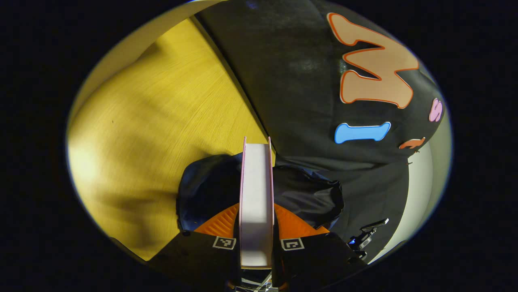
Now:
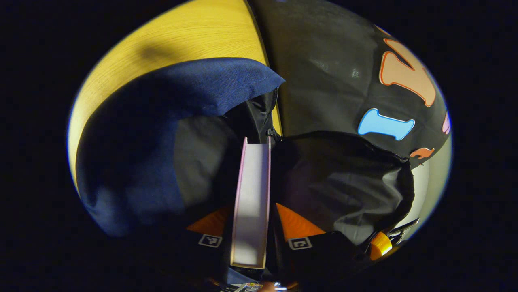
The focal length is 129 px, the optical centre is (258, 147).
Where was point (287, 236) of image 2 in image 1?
on the gripper
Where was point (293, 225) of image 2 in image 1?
on the gripper
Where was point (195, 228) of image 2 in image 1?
on the gripper
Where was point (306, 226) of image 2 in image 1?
on the gripper
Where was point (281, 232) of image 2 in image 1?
on the gripper
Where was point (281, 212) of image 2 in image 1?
on the gripper
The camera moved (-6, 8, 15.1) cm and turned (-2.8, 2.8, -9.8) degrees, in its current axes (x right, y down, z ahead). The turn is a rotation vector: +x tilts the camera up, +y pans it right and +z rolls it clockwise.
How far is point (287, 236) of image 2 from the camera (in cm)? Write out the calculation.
In image 1: it moves with the camera, so can't triangulate
Estimated depth ≈ 7.0 cm
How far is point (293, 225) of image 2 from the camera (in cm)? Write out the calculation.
In image 1: it moves with the camera, so can't triangulate
Estimated depth ≈ 8.4 cm
